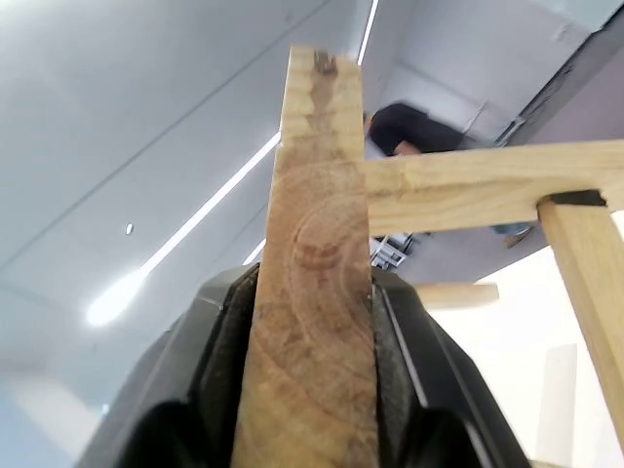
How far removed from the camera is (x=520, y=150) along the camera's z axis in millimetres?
133

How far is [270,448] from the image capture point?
0.062 metres

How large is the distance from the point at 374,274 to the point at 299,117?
0.229 ft

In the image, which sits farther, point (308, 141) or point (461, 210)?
point (461, 210)

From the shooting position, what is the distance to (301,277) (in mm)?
80

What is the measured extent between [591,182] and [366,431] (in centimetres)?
15.2

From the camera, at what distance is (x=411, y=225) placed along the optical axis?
0.143 meters

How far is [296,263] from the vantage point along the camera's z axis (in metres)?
0.082

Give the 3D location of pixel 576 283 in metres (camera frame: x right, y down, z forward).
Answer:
(0.116, 0.014, 0.128)

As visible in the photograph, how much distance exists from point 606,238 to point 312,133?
0.138 metres

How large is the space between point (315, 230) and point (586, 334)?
12.6 cm

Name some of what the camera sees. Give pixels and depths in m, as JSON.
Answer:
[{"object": "leg", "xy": [585, 283], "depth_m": 0.125}]

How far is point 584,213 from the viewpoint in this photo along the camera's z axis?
134 millimetres

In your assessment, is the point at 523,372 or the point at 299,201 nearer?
the point at 299,201

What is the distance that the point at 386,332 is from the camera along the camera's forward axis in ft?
0.214

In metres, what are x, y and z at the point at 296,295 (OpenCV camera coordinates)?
(-0.004, 0.012, 0.078)

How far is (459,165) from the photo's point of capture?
12.9 cm

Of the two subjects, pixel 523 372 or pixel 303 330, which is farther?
pixel 523 372
